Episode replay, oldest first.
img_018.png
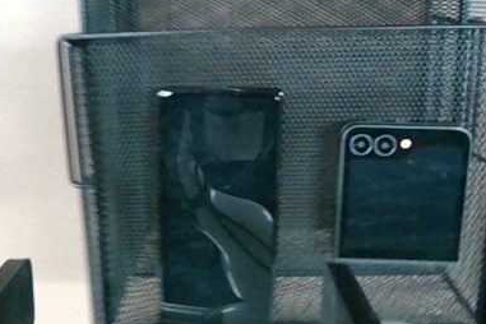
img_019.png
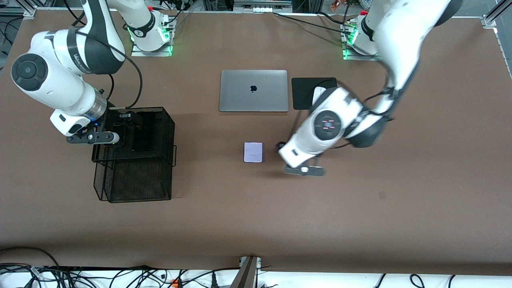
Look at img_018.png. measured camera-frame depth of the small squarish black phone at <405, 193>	27.9 cm.
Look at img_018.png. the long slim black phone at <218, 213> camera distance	28.7 cm.
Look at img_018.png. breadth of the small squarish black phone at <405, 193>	7.1 cm.
